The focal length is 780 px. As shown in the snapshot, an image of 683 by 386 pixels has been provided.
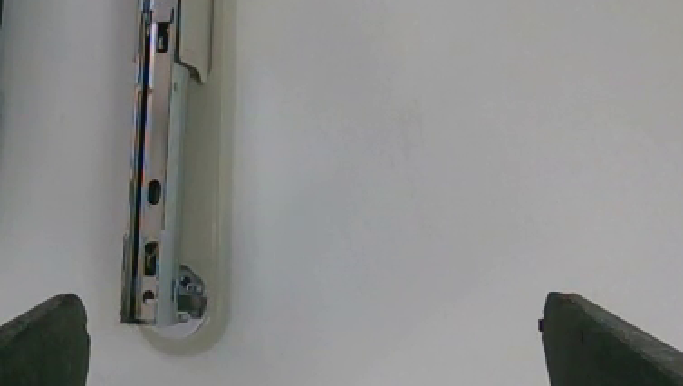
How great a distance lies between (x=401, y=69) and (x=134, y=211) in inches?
4.20

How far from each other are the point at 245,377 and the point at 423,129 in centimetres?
11.3

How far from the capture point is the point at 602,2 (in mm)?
262

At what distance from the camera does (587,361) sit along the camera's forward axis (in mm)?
126

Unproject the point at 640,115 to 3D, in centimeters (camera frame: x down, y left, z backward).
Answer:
(-2.5, -9.7, -25.7)

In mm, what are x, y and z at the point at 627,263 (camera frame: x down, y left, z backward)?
(23, -93, -255)

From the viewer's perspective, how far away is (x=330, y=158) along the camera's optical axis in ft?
0.94

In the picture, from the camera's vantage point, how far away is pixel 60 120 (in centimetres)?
32.1

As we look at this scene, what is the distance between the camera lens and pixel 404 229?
277 millimetres

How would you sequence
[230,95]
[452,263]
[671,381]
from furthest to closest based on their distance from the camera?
[230,95], [452,263], [671,381]

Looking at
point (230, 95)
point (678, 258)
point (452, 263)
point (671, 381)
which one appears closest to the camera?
point (671, 381)

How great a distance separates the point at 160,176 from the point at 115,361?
0.08 m

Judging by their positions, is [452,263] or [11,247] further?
[11,247]

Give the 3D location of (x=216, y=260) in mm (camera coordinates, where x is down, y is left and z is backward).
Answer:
(26, 48, -295)

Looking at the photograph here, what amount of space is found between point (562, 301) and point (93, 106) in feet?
0.76

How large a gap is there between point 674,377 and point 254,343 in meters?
0.21

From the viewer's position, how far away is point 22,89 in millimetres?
328

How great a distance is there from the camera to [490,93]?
10.68 inches

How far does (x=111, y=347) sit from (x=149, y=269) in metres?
0.05

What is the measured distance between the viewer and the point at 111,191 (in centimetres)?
31.3

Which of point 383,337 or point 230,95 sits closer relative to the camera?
point 383,337

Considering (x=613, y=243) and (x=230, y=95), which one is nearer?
(x=613, y=243)

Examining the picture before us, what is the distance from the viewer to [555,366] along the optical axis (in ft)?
0.47
